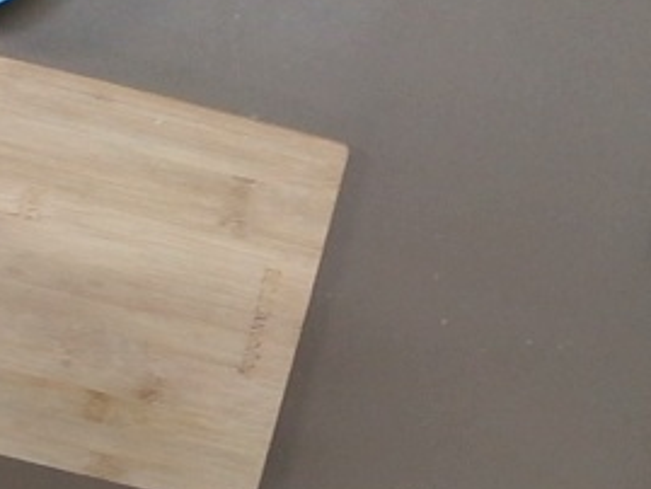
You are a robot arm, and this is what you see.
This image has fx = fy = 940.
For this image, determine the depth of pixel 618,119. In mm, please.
609
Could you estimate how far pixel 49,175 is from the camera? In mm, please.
543
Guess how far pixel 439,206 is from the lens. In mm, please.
600
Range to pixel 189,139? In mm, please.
553
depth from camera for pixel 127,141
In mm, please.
547
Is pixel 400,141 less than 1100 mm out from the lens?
Yes.
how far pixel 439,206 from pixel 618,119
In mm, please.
123
